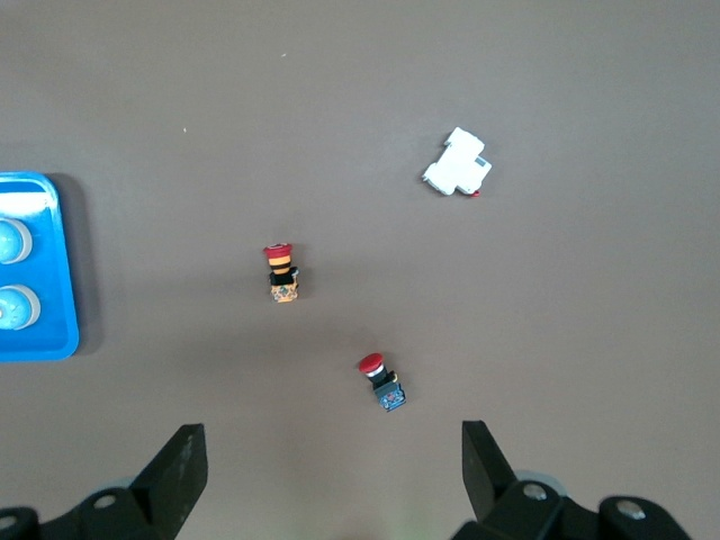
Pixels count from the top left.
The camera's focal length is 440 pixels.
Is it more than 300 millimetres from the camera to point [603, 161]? yes
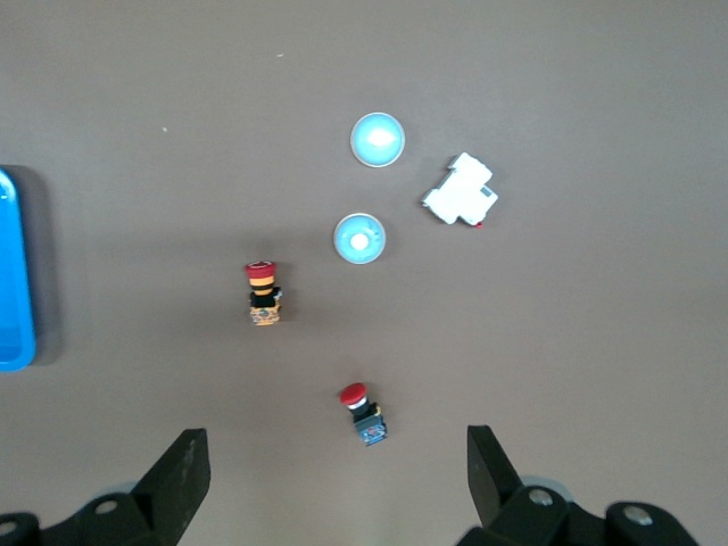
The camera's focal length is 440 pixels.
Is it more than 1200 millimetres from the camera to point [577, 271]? no
